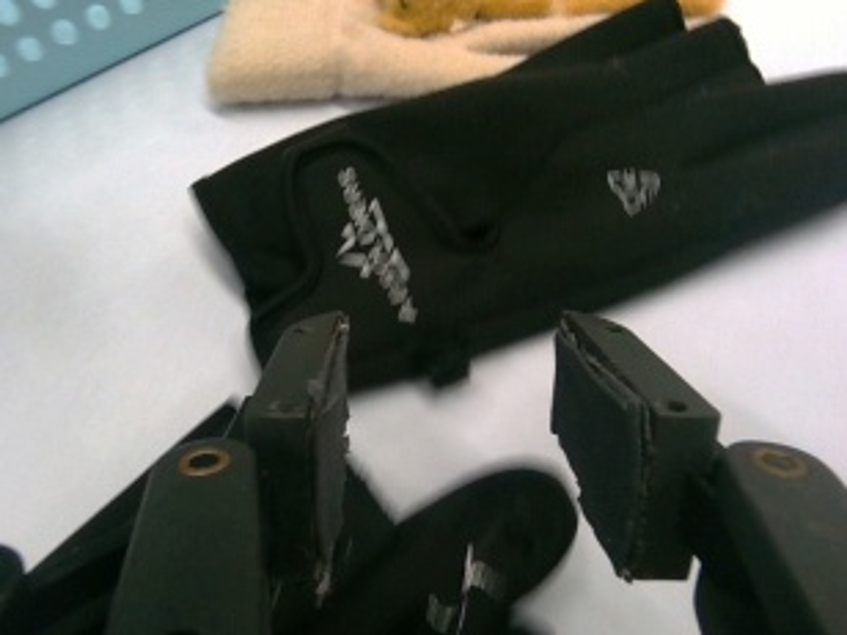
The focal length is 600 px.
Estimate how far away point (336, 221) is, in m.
0.175
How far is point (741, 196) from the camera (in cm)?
17.1
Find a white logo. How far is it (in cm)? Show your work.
Pixel: (367, 251)
Edge pixels: (339, 263), (392, 239)
Span in pixels = sqrt((392 - 339)**2 + (263 - 239)**2) = 58 px
True span ~ 1.7 cm
Distance from the camera = focal length * true span / span in pixels = 600 * 1.7 / 58 = 17.6 cm
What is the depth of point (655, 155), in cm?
17.8
